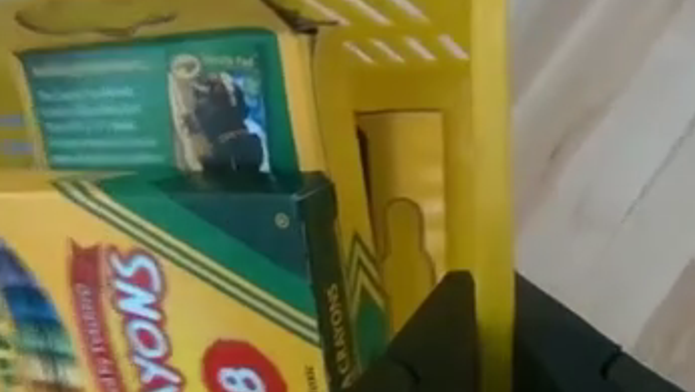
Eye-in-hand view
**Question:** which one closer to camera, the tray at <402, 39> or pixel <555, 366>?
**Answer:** pixel <555, 366>

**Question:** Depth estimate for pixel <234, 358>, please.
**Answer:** 11.7 centimetres

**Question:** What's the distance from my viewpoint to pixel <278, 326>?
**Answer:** 11.2 centimetres

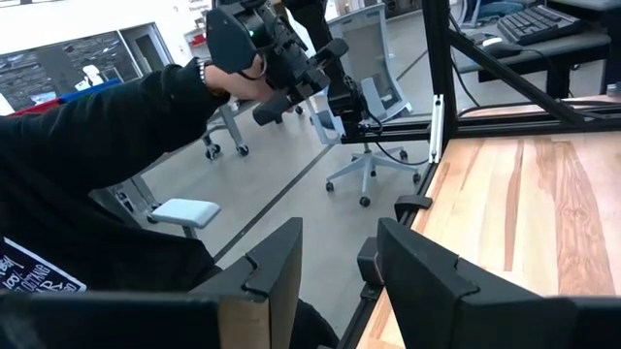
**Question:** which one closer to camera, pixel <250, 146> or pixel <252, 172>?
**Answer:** pixel <252, 172>

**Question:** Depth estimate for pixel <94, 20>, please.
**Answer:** 428.0 centimetres

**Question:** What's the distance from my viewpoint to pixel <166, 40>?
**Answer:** 499.0 centimetres

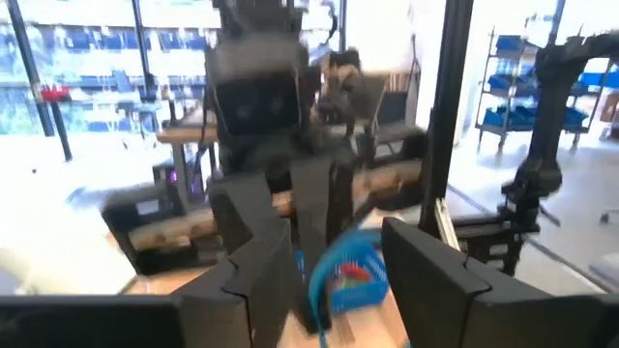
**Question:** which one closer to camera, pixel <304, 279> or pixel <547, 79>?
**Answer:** pixel <304, 279>

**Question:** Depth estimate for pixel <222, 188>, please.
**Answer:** 15.9 centimetres

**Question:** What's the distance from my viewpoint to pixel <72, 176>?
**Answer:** 337.0 centimetres

